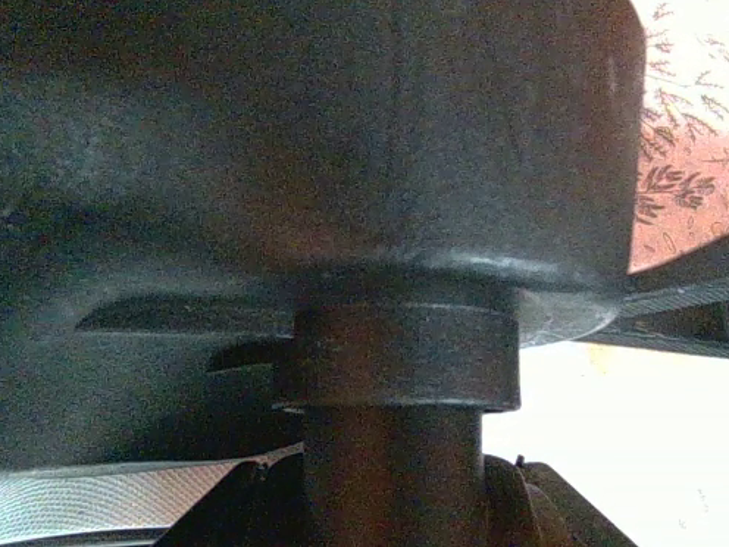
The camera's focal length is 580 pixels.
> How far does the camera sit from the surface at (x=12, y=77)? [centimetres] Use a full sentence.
Measured from the camera, the surface at (x=12, y=77) is 5 cm away.
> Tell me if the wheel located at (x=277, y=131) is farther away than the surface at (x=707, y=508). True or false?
false
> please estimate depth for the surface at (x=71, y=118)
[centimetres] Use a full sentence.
Seen from the camera, the surface at (x=71, y=118) lies at a depth of 5 cm.
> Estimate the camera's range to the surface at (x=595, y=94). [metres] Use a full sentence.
The surface at (x=595, y=94) sits 0.06 m from the camera.
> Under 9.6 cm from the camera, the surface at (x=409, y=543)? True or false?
true
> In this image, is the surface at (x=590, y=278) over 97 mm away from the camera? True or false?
false
